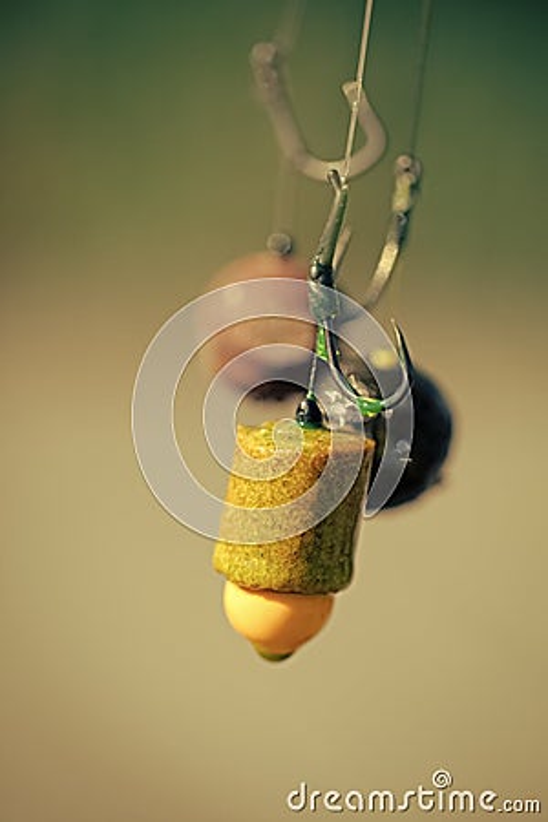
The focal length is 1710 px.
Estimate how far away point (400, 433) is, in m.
0.17
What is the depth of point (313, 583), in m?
0.17
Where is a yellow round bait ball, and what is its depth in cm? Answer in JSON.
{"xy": [276, 618], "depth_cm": 16.5}
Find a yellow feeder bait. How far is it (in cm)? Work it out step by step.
Location: (296, 559)
Opposite edges: (265, 656), (309, 428)
Size in the image = √((309 − 265)² + (656 − 428)²) = 232 px
Actual size ≈ 2.2 cm
Distance = focal length × actual size / size in the image = 1710 × 2.2 / 232 = 16.2 cm
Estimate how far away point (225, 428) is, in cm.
17.9
